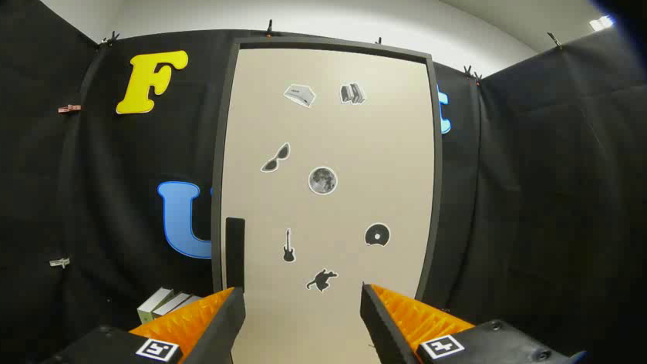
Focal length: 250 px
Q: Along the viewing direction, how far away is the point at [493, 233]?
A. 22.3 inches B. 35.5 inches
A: B. 35.5 inches
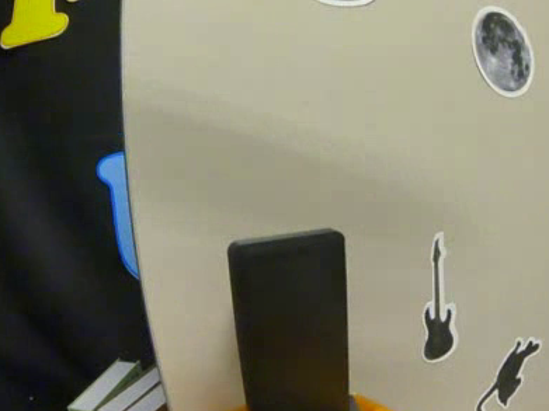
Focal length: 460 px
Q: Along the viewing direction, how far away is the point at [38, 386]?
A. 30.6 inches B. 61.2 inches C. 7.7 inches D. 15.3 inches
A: A. 30.6 inches
